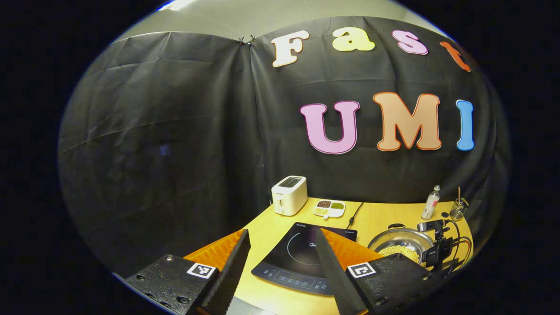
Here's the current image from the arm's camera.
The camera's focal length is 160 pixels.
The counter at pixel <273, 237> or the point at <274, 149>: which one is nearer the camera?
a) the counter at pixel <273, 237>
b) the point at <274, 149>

a) the counter at pixel <273, 237>

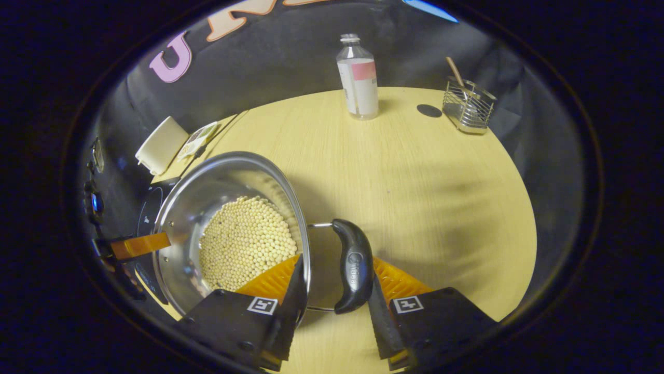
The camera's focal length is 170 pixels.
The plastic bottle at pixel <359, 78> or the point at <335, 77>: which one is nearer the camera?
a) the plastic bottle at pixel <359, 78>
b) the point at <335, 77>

a) the plastic bottle at pixel <359, 78>

